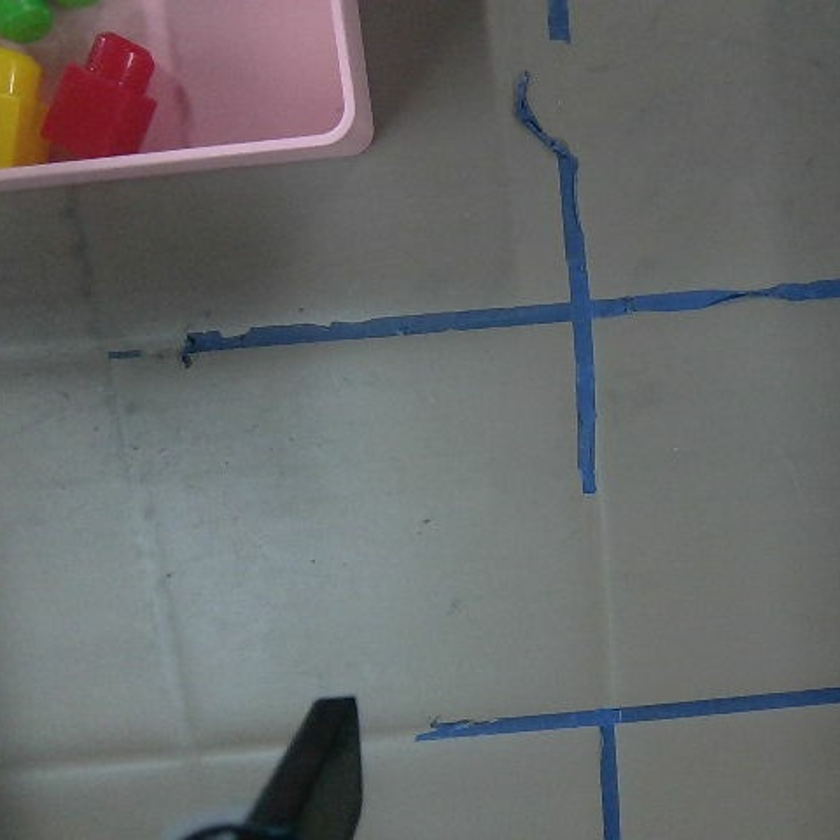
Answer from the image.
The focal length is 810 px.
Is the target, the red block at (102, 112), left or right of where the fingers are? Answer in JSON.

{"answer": "left"}

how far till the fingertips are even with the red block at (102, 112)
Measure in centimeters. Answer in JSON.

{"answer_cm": 23.7}

